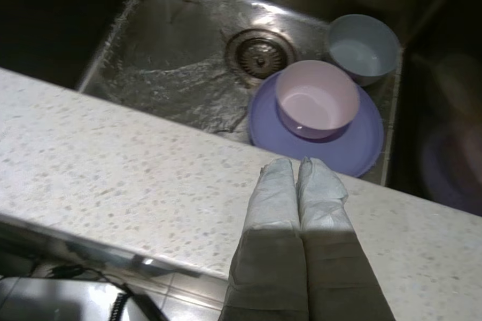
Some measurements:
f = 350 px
How wide does the small pink bowl measure? 0.117 m
